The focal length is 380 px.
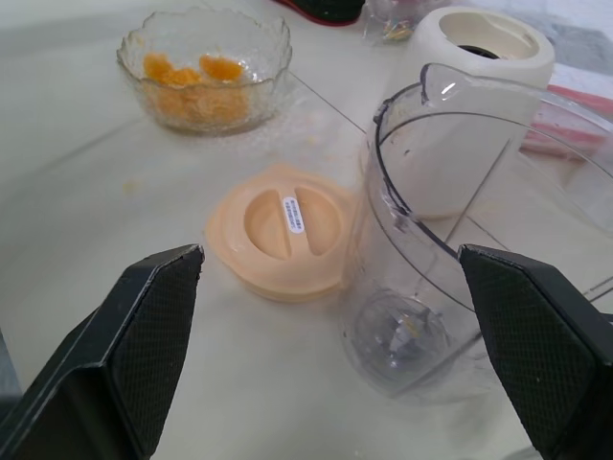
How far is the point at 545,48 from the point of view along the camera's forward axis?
0.962ft

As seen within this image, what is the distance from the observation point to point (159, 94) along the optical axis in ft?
1.144

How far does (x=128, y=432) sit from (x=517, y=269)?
77mm

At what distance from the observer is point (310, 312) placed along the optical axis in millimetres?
283

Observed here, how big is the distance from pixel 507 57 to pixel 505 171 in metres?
0.158

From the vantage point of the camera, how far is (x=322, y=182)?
34.6 cm

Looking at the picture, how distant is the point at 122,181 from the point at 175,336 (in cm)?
30.9

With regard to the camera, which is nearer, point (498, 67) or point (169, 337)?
point (169, 337)

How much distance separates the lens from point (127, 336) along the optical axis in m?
0.060

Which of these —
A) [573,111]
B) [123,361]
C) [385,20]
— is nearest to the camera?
[123,361]

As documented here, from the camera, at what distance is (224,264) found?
0.302 m

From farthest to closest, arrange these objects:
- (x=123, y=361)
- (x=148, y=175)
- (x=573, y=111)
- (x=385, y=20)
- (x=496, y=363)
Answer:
(x=385, y=20), (x=148, y=175), (x=573, y=111), (x=496, y=363), (x=123, y=361)

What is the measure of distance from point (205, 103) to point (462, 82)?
249mm

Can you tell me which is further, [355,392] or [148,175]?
[148,175]

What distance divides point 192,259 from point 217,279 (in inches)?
8.11

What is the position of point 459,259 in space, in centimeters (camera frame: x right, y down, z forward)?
(4.3, 0.8, 10.4)

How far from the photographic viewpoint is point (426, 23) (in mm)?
305

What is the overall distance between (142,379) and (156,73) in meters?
0.413

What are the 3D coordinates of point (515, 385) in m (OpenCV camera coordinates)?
(0.043, 0.031, 0.076)

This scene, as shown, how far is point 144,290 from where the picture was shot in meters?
0.068

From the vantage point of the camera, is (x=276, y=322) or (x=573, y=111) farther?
(x=276, y=322)

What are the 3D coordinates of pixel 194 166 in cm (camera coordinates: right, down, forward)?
(-10.5, -6.2, 36.8)

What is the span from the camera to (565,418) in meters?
0.062
